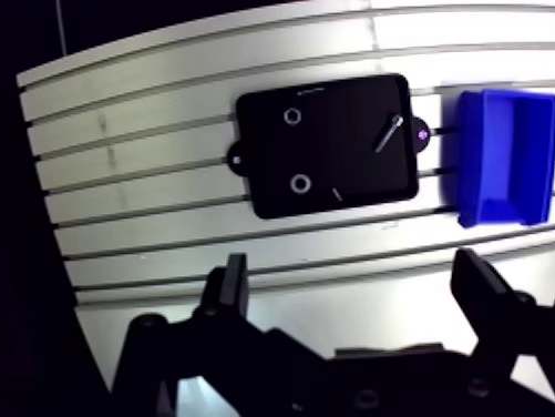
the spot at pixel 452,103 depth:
47.2 cm
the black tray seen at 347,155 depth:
49.1 cm
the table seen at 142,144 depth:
50.8 cm
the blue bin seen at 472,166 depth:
44.8 cm
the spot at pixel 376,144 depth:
48.3 cm
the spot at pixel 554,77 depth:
45.0 cm
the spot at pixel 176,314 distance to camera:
55.8 cm
